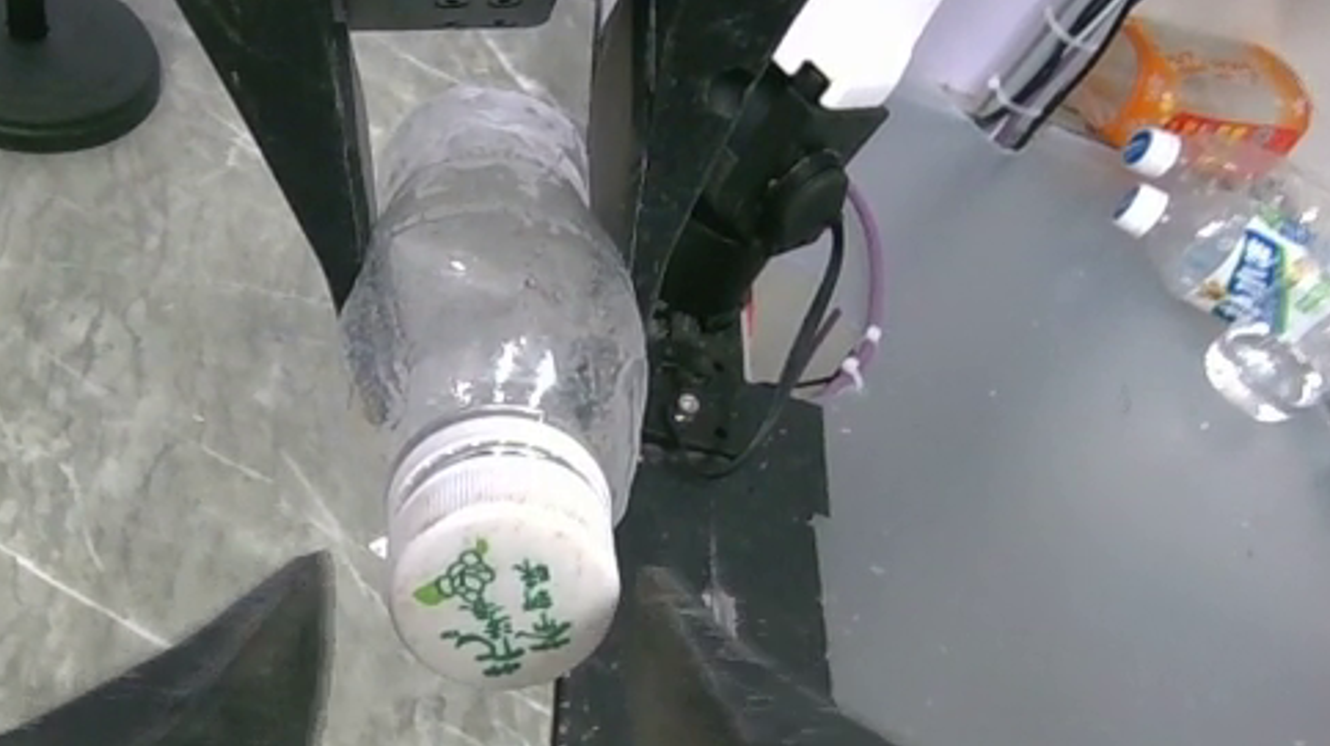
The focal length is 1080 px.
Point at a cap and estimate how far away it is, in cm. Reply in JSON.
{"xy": [499, 507], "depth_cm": 13.1}
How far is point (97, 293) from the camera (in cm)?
43.8
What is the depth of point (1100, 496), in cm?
56.2
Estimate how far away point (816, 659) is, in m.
0.45
